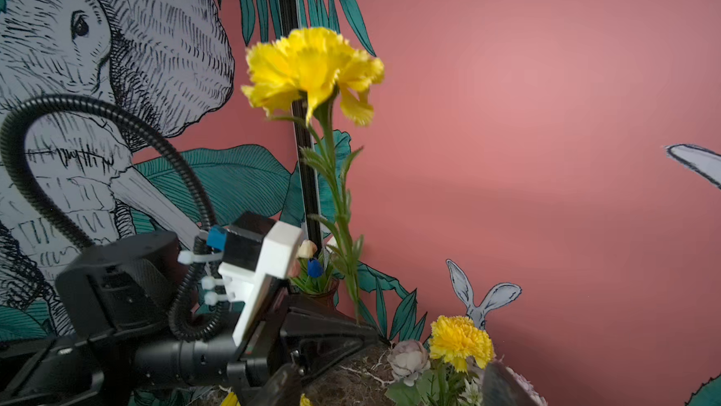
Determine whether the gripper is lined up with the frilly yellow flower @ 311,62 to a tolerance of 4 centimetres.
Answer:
No.
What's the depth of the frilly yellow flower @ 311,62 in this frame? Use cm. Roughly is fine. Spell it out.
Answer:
Fourteen centimetres.
